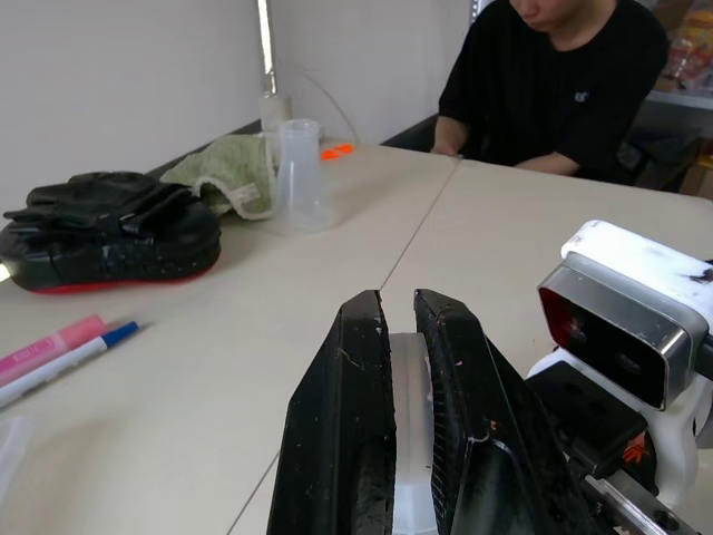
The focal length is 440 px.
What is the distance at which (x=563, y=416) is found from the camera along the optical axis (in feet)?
0.457

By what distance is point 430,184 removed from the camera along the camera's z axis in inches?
27.64

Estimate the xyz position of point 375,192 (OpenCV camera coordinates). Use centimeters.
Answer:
(2.9, -11.6, 66.9)

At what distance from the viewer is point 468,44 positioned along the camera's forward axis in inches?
41.12

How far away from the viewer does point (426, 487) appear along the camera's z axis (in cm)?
7.5

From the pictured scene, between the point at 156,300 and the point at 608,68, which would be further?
the point at 608,68

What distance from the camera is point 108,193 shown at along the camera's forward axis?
0.486 m

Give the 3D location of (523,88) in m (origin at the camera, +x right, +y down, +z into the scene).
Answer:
(0.375, -0.408, 0.985)

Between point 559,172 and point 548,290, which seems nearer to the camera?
point 548,290

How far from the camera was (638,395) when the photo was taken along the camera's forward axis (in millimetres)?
128

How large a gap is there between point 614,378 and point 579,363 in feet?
0.060

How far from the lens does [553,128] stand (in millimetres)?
988

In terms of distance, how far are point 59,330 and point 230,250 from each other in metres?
0.196

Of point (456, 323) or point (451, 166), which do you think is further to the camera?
point (451, 166)

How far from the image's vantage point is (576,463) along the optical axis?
134mm

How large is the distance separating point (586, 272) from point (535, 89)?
38.85 inches

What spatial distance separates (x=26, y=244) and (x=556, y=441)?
1.722ft

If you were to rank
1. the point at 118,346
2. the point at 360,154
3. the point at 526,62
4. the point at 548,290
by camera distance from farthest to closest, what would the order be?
1. the point at 526,62
2. the point at 360,154
3. the point at 118,346
4. the point at 548,290

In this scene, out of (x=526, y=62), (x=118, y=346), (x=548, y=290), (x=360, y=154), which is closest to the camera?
(x=548, y=290)

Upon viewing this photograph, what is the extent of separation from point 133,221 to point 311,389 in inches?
16.59

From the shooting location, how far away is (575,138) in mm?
958

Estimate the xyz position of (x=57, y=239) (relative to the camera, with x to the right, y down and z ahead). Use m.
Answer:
(-0.302, -0.030, 0.438)
